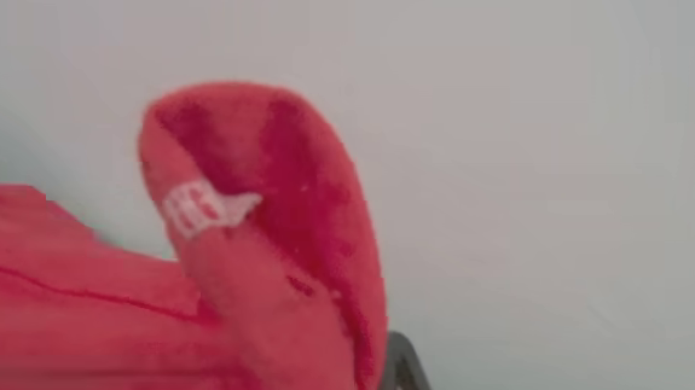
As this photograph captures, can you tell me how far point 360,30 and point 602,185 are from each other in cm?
15.5

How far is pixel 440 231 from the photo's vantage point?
380mm

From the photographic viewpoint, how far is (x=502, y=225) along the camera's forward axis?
0.36 meters

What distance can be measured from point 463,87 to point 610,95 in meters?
0.07

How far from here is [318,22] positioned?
0.32 metres

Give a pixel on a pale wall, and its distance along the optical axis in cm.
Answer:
(670, 117), 29.1 cm

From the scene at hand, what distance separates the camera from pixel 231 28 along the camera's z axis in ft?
1.12

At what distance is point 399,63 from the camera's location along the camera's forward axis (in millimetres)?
322

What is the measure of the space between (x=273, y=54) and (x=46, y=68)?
0.17 m

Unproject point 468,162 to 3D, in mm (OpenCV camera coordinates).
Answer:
(70, -18, 345)

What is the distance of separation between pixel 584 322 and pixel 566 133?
14.0 centimetres

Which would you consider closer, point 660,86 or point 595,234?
point 660,86

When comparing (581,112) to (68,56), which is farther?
(68,56)

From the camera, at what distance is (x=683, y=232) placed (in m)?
0.33

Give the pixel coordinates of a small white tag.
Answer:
(204, 207)

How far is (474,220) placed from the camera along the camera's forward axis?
0.37 metres

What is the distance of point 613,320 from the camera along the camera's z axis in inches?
14.71

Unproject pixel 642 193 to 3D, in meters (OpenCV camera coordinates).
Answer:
(0.160, 0.000, 0.320)

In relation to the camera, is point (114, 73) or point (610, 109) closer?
point (610, 109)
